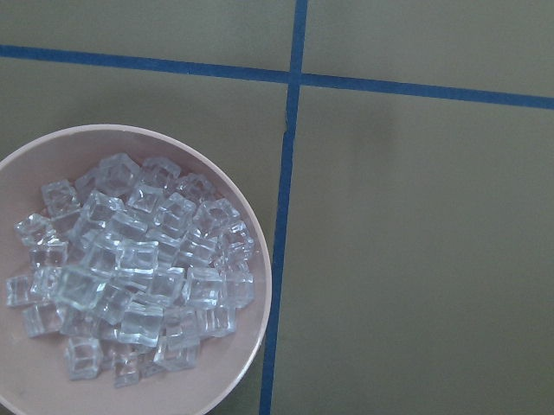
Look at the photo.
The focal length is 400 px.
1. What is the depth value of the spot at pixel (x=516, y=373)?
[1] 36.1 centimetres
[2] 79.9 centimetres
[3] 53.7 centimetres
[4] 118.9 centimetres
1
2. Which is further off, the spot at pixel (x=457, y=235) or the spot at pixel (x=80, y=352)?
[1] the spot at pixel (x=457, y=235)
[2] the spot at pixel (x=80, y=352)
1
3. The spot at pixel (x=516, y=373) from the spot at pixel (x=522, y=183), distance?
[1] 8.9 centimetres
[2] 17.2 centimetres
[3] 65.1 centimetres
[4] 33.5 centimetres
2
4. Estimate depth: the spot at pixel (x=175, y=124).
[1] 34.0 centimetres
[2] 15.7 centimetres
[3] 73.4 centimetres
[4] 158.6 centimetres
1
5. From where this photo was taken, how far away is the spot at pixel (x=145, y=211)?
[1] 29.0 centimetres
[2] 138.8 centimetres
[3] 48.9 centimetres
[4] 82.4 centimetres
1
6. Let me know the depth of the spot at pixel (x=22, y=186).
[1] 13.2 centimetres
[2] 6.4 centimetres
[3] 55.8 centimetres
[4] 27.2 centimetres
4
7. Find the distance between the spot at pixel (x=522, y=183) and the camera.
[1] 56.0 centimetres
[2] 35.2 centimetres
[3] 22.1 centimetres
[4] 13.9 centimetres
2
8. Between the spot at pixel (x=145, y=211) and the spot at pixel (x=457, y=235), how far is it?
[1] 26.2 centimetres
[2] 43.8 centimetres
[3] 15.7 centimetres
1
